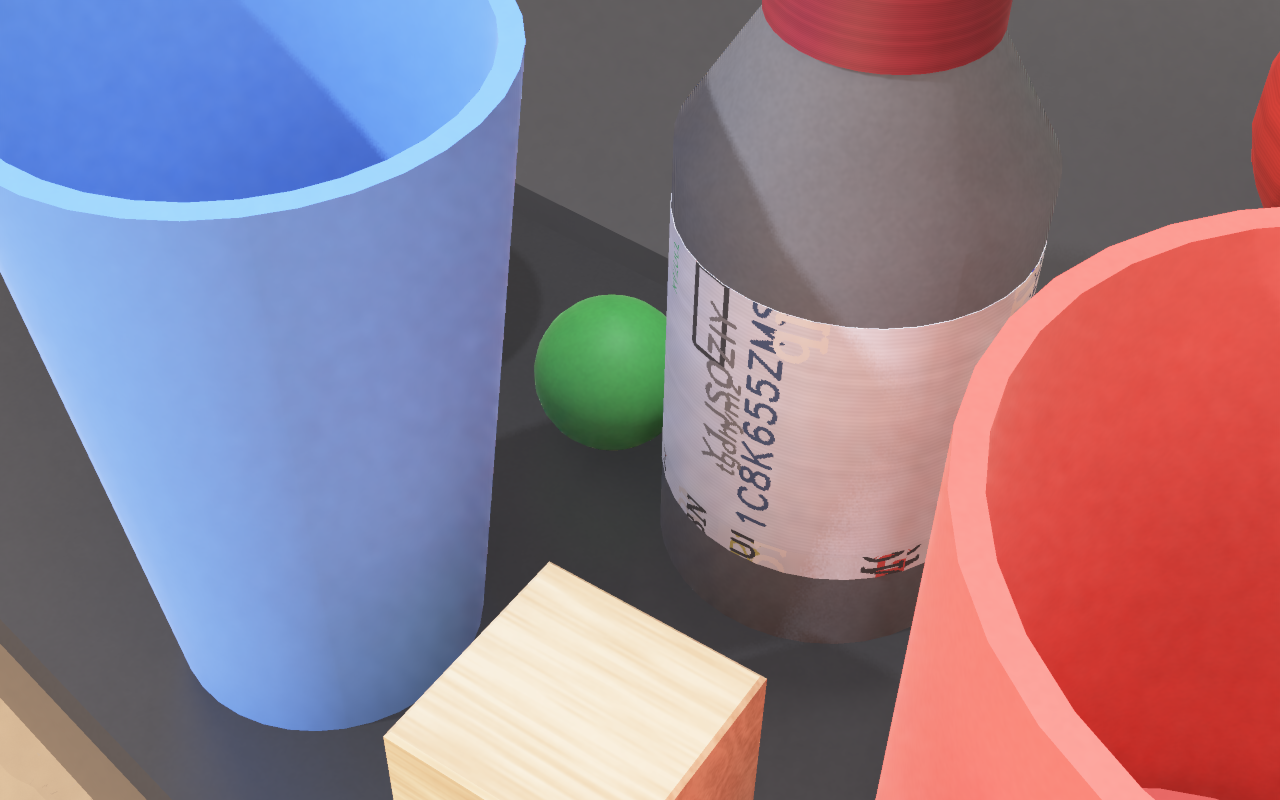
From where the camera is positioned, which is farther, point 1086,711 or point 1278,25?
point 1278,25

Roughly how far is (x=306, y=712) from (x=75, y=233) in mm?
91

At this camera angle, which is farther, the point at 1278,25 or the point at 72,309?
the point at 1278,25

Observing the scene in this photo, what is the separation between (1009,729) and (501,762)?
8.5cm

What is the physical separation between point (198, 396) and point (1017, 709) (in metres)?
0.099

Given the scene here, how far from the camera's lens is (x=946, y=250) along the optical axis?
193 mm

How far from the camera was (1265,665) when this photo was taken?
200 millimetres

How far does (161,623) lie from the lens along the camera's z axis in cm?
24.4

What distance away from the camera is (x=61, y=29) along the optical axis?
0.195 m

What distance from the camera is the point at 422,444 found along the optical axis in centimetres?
19.4

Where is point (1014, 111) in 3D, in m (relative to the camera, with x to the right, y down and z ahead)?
(0.045, -0.035, 0.196)

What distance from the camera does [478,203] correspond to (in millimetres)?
176

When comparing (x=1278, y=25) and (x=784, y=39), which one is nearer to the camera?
(x=784, y=39)

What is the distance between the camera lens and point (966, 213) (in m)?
0.193

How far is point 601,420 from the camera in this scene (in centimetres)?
25.7

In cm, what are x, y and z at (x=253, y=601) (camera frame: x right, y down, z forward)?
(-4.9, 2.6, 20.6)

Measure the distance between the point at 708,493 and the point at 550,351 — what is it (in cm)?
4.2
